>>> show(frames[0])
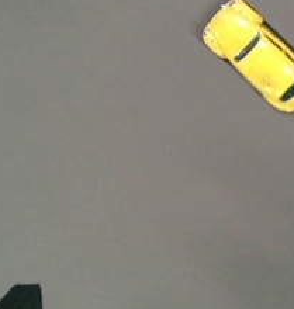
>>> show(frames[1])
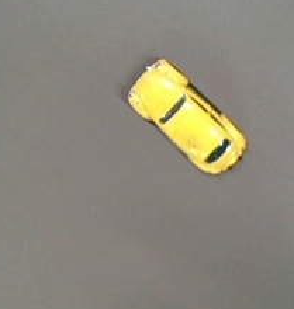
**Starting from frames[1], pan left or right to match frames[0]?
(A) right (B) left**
(B)

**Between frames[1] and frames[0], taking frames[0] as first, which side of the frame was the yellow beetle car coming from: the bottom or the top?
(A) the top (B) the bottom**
(A)

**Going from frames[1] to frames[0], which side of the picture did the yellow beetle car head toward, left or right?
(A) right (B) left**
(A)

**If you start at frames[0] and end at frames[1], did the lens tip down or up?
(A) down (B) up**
(B)

